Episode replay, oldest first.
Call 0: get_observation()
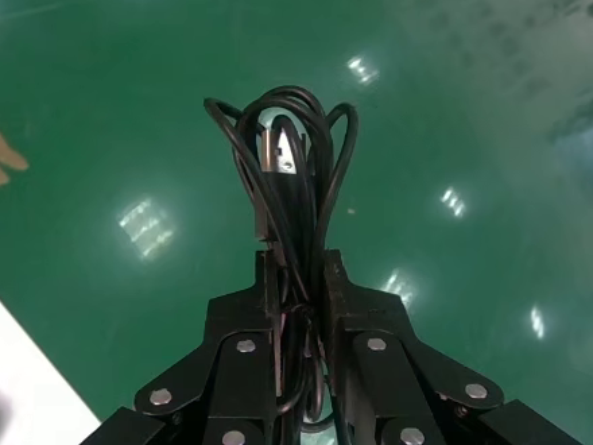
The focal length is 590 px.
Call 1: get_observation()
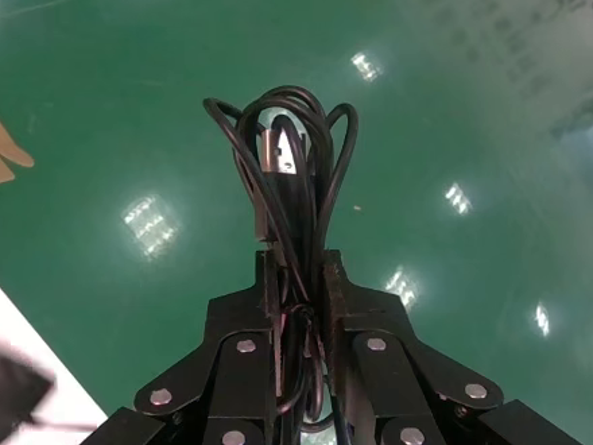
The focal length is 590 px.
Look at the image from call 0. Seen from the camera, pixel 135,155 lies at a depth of 61.8 cm.
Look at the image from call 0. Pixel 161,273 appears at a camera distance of 58.1 cm.
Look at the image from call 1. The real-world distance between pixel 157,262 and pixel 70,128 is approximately 15.6 cm.
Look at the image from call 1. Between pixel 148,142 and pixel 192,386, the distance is 56.8 cm.
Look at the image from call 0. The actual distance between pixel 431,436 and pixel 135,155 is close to 57.2 cm.
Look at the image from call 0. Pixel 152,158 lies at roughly 63.5 cm from the camera.
